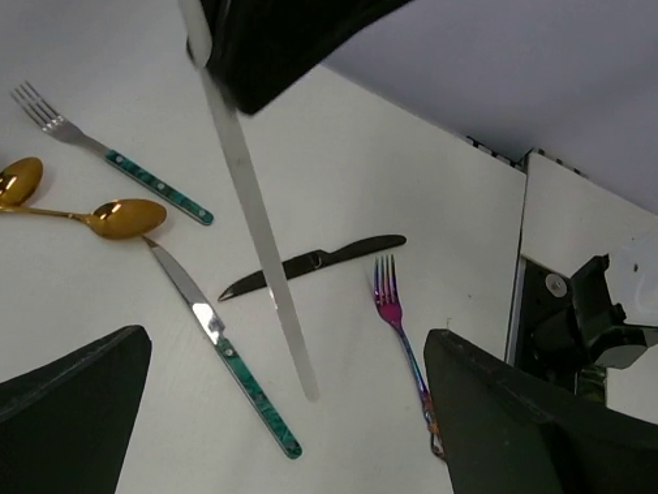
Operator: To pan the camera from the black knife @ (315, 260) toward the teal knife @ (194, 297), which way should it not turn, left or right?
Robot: right
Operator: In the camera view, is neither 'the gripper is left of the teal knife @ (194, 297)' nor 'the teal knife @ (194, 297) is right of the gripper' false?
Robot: no
